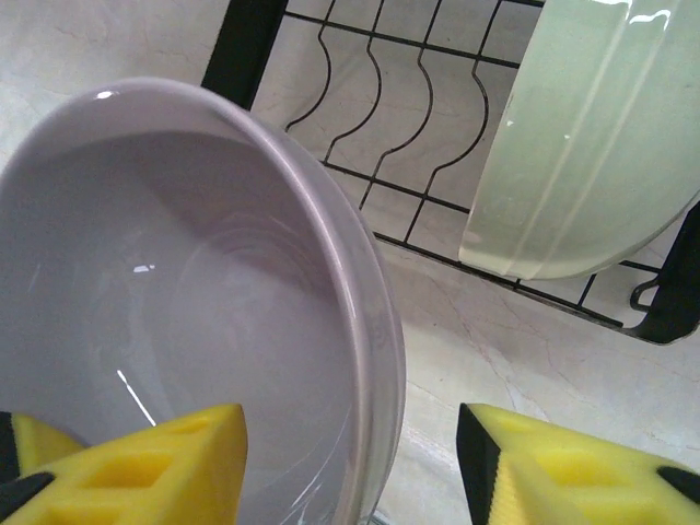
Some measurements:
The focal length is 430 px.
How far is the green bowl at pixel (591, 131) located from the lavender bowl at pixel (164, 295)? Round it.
7 inches.

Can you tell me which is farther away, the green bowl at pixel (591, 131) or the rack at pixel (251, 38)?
The rack.

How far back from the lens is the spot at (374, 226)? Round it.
12 inches.

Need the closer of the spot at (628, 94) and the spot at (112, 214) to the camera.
The spot at (628, 94).

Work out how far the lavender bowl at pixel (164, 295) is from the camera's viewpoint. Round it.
7 inches.

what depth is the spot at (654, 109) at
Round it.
5 inches.

